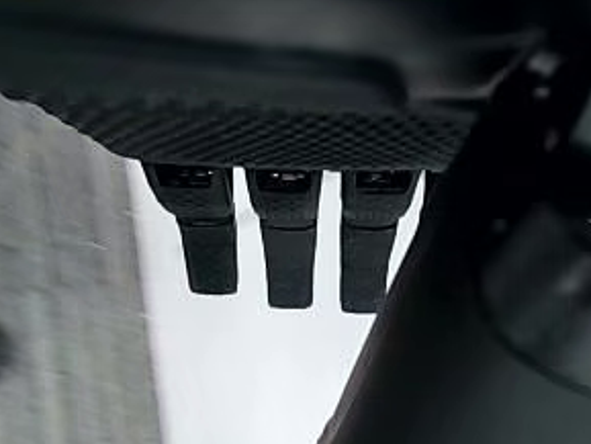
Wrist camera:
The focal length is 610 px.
more remote of the point at <377, 299> and the point at <438, 373> ... point at <377, 299>
depth of the point at <303, 201> (cm) ... 14.3
the point at <240, 148> depth value (cm) ... 8.7
the point at <11, 252> distance from lens (cm) ... 59.9
